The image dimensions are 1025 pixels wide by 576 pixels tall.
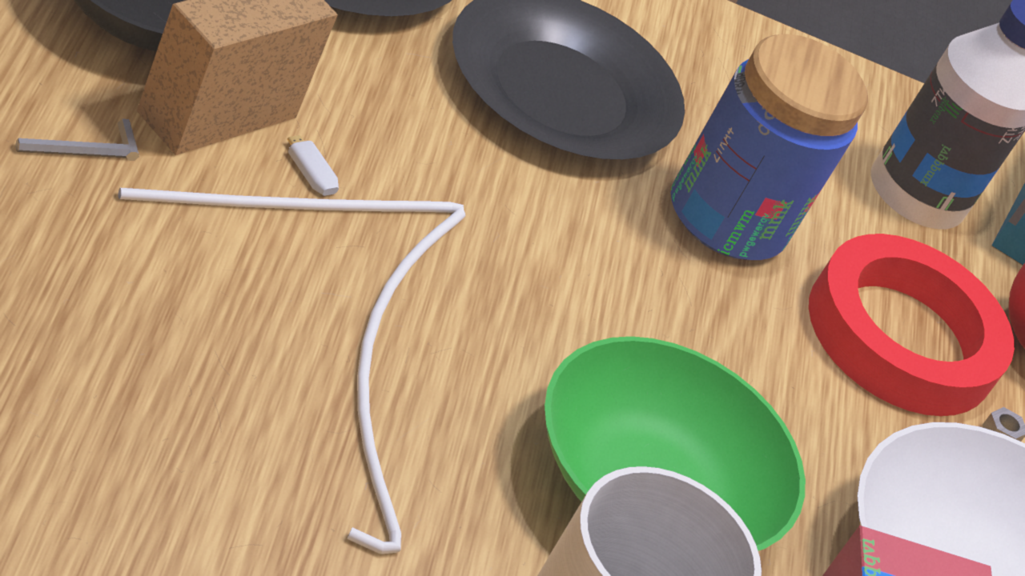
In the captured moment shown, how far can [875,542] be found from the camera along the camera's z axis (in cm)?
101.2

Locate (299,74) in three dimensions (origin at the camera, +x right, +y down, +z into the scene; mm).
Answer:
(-108, -109, 1184)

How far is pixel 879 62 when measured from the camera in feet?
9.249

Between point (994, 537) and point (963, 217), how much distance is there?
0.810 ft

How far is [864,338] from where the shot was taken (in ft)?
3.998

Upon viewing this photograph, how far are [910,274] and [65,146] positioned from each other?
1.543 ft

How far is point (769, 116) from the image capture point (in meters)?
1.202

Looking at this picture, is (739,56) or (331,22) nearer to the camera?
(331,22)

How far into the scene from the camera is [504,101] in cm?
127.0

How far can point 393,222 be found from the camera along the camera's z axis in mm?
1185

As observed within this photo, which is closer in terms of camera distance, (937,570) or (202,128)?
(937,570)

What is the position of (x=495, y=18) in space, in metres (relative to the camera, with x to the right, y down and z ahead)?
(-0.010, -0.153, 1.318)

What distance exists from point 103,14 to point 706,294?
34.6cm

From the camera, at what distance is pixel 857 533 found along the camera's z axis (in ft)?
3.336

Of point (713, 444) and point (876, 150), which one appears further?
point (876, 150)

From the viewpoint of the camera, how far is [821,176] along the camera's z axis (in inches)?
48.27

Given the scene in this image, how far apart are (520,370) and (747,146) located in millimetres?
179
